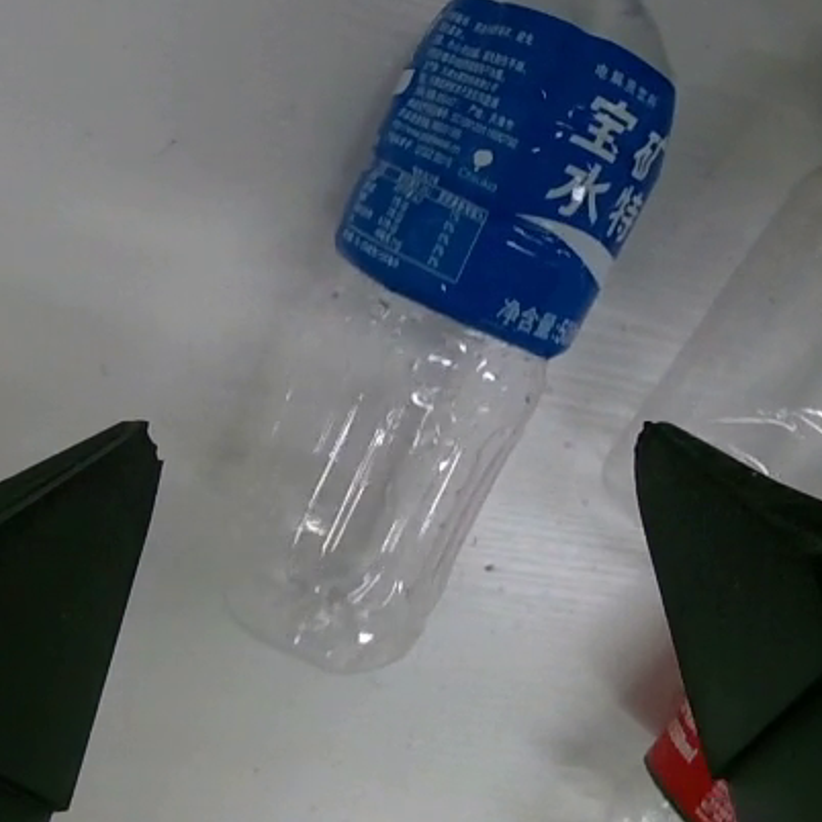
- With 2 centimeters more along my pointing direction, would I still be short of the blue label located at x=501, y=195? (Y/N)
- Y
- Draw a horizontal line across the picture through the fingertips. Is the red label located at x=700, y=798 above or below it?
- In the picture, the red label located at x=700, y=798 is below the fingertips.
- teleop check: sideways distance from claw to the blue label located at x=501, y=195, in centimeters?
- Estimate: 2.3 centimeters right.
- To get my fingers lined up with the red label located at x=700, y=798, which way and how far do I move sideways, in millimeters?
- Around 86 millimeters right.
